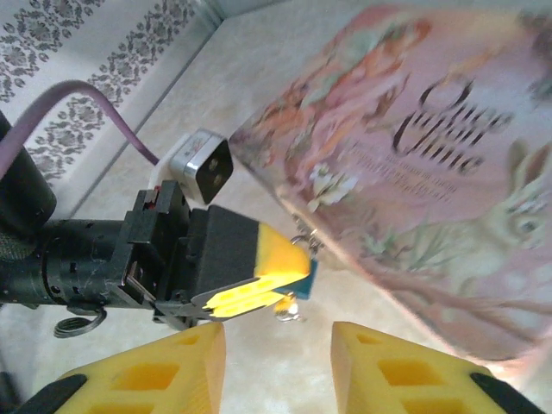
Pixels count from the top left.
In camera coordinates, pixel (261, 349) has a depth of 26.5 centimetres.
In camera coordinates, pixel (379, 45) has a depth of 25.3 centimetres.
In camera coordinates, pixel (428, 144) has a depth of 18.4 centimetres.
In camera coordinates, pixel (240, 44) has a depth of 61.5 centimetres.
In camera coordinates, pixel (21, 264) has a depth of 19.4 centimetres.
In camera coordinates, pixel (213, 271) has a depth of 18.7 centimetres.
